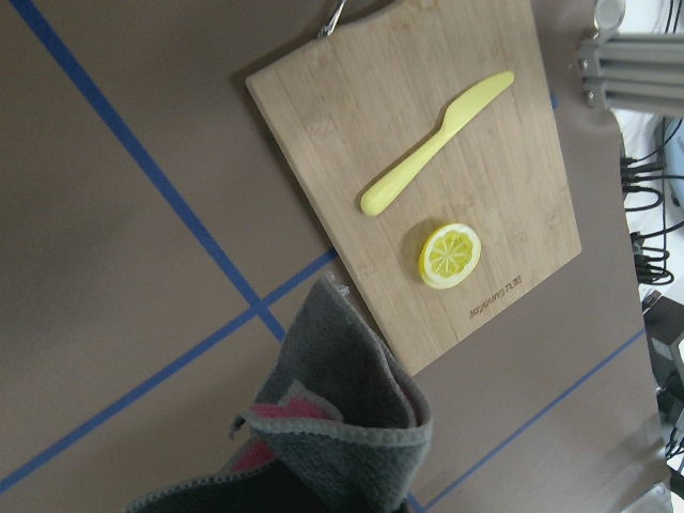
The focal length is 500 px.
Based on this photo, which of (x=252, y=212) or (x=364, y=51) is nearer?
(x=364, y=51)

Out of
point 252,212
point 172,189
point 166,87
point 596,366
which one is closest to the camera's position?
point 166,87

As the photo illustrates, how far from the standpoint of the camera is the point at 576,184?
52.6 cm

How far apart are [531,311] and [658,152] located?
31.7cm

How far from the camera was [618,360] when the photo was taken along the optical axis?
0.696 metres

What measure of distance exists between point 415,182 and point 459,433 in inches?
13.32

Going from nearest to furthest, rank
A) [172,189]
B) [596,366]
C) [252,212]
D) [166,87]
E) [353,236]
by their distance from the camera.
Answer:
[166,87] → [172,189] → [252,212] → [353,236] → [596,366]

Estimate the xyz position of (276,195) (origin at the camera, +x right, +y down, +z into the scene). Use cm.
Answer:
(-5.2, -5.0, 38.8)

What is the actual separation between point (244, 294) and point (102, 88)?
0.181m

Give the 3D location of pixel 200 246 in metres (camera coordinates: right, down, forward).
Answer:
(-0.108, -0.010, 0.377)

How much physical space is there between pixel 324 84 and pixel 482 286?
263 mm

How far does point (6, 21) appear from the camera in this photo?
279 mm

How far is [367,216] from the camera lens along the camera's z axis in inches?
16.29

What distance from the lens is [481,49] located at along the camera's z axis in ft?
1.315

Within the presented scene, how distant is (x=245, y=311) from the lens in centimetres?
41.4

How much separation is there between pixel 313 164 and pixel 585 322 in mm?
439

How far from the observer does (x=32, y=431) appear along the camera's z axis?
374 millimetres

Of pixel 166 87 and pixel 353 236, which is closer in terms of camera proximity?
pixel 166 87

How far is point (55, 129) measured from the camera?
1.014 ft

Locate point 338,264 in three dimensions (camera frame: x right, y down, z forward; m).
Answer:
(-0.004, 0.004, 0.437)

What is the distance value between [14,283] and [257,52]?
0.226 meters

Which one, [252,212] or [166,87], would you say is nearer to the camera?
[166,87]

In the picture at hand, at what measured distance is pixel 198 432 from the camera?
44.0 centimetres
